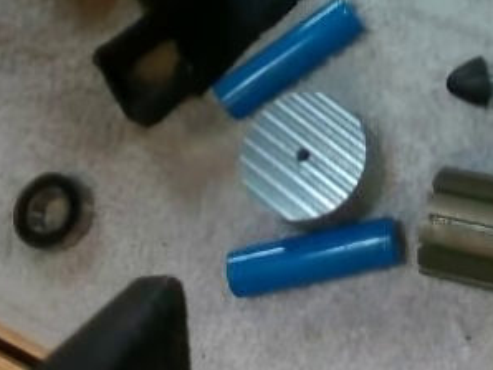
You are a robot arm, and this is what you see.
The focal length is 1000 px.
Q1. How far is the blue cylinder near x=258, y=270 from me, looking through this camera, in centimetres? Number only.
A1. 36.9

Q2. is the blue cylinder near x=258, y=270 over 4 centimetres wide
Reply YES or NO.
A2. NO.

